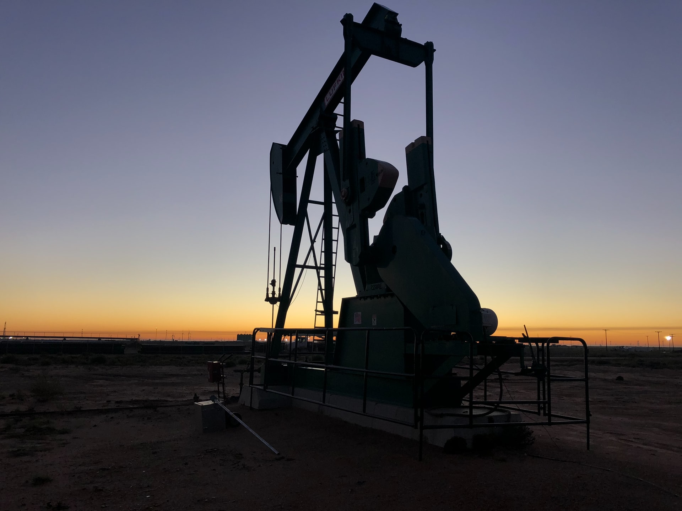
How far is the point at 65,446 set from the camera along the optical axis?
7016mm

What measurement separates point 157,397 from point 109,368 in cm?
1582

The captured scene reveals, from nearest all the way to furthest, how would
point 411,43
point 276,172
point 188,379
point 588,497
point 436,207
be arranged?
point 588,497
point 436,207
point 411,43
point 276,172
point 188,379

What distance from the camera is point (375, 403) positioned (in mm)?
6875

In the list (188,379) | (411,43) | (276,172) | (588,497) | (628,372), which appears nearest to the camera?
(588,497)

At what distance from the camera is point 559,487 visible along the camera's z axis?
438cm

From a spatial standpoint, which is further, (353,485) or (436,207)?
(436,207)

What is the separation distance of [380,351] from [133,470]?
3.59m

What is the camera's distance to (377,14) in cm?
841

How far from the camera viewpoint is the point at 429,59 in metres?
8.42

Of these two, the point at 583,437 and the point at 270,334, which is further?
the point at 270,334

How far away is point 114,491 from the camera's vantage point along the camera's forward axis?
4.79 metres

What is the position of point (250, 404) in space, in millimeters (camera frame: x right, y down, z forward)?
(-1931, 3178, 10117)

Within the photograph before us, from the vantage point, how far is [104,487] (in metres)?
4.95

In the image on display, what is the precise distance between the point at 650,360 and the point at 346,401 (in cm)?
4311

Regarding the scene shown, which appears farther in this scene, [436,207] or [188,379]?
[188,379]

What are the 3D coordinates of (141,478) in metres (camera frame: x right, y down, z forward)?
(-2.20, 2.46, 5.24)

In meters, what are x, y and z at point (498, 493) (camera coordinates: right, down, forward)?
(1.40, 2.12, 4.22)

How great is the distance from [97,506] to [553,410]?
9.58 m

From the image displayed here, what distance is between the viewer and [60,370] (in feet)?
79.0

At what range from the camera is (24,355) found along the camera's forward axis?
125 ft

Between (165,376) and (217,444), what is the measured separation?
678 inches

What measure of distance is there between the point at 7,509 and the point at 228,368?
87.4ft
